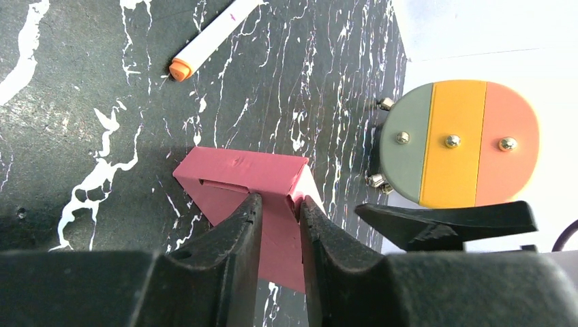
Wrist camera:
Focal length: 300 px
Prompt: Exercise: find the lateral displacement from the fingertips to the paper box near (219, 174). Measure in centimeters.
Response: left 3.2

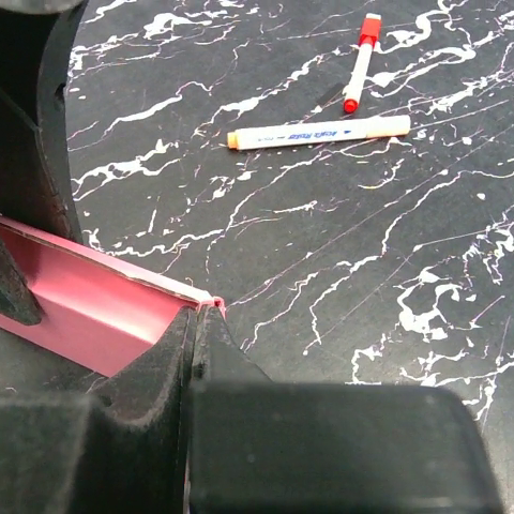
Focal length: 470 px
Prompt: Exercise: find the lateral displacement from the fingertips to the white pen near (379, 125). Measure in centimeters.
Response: right 11.5

